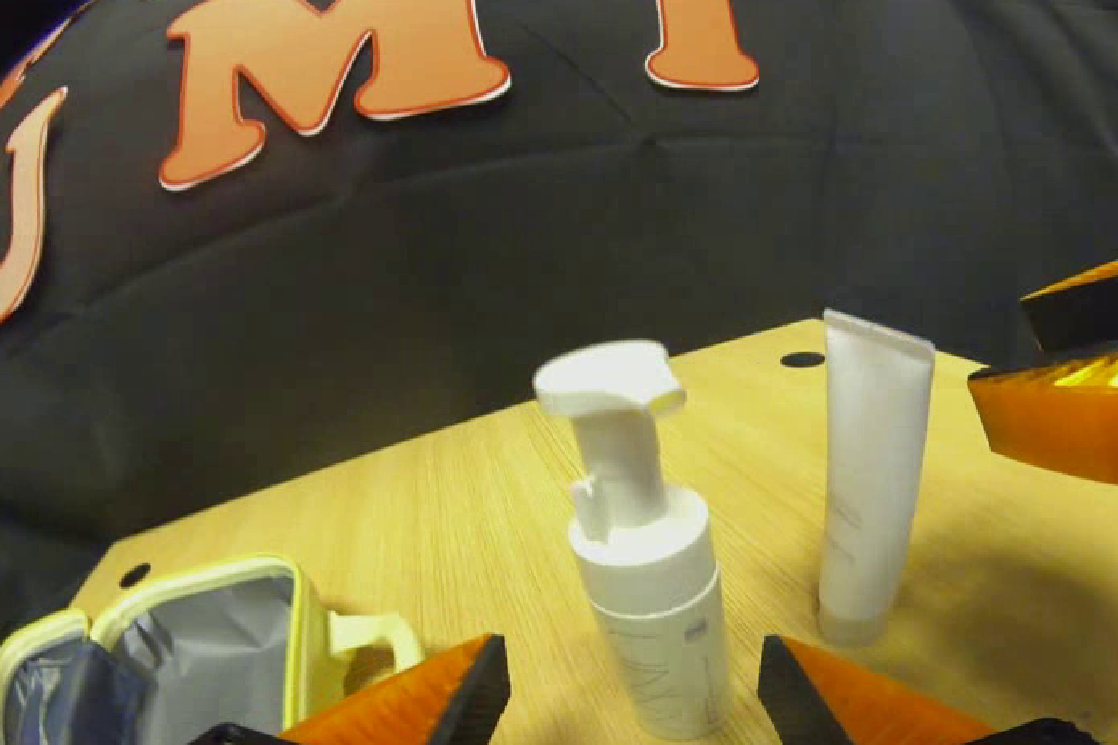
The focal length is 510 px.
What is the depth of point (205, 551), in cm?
42.3
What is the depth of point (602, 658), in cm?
27.6
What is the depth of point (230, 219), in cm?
36.6
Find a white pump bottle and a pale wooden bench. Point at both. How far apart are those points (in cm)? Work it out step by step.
White pump bottle: at (647, 557), depth ≈ 14.3 cm
Pale wooden bench: at (1049, 605), depth ≈ 22.8 cm
Gap in the image plane ≈ 27.1 cm
Depth gap = 22.8 - 14.3 = 8.5 cm
Distance = √(gap in the image plane² + depth gap²) = √(27.1² + 8.5²) = 28.4 cm
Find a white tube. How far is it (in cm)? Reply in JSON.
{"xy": [872, 477], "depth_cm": 18.7}
